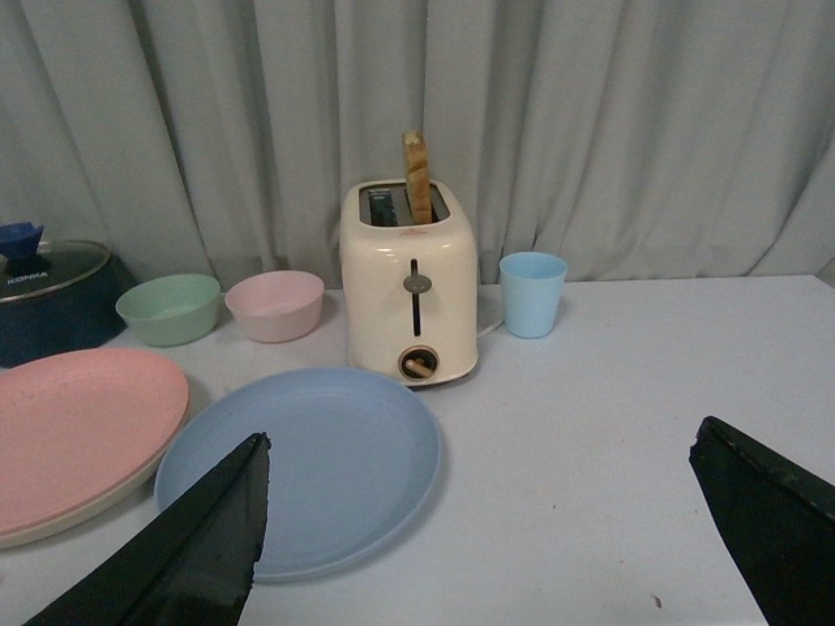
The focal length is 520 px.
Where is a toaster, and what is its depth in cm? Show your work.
Position in the image: (410, 274)
Edges: (343, 286), (476, 278)
Apparent size = sqrt((476 - 343)^2 + (286 - 278)^2) = 133 px
Actual size ≈ 12.6 cm
Distance = focal length * actual size / apparent size = 520 * 12.6 / 133 = 49.3 cm
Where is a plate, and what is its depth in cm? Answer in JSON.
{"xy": [355, 440], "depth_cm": 47.0}
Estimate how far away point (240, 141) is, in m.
0.60
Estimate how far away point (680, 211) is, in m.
0.67
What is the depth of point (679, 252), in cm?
70.5
